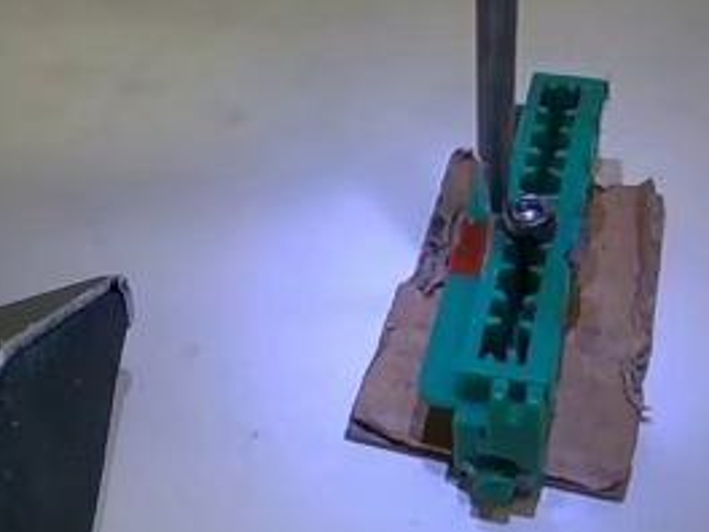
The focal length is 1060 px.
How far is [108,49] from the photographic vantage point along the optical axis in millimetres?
149

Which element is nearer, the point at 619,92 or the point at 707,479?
the point at 707,479

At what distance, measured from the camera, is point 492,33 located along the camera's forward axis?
0.301 ft

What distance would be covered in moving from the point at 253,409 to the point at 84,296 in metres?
0.022

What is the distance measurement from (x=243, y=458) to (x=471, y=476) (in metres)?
0.022

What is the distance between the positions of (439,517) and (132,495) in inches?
1.15

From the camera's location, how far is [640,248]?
0.116 m

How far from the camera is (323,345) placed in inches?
4.43

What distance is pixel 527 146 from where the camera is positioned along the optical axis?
0.112 meters

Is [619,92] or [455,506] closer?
[455,506]

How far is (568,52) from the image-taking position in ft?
0.464

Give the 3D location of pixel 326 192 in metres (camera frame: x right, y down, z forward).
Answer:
(-0.003, -0.009, 0.127)

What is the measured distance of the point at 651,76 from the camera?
137 mm

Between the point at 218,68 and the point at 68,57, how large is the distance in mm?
22

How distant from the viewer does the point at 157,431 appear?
4.23 inches

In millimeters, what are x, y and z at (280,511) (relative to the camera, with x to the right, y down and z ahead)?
(-7, 23, 101)

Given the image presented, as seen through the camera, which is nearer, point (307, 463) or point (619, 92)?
point (307, 463)

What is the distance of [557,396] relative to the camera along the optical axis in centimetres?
10.6

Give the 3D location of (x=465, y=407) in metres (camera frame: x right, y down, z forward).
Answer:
(0.010, 0.013, 0.095)

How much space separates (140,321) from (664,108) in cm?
7.0
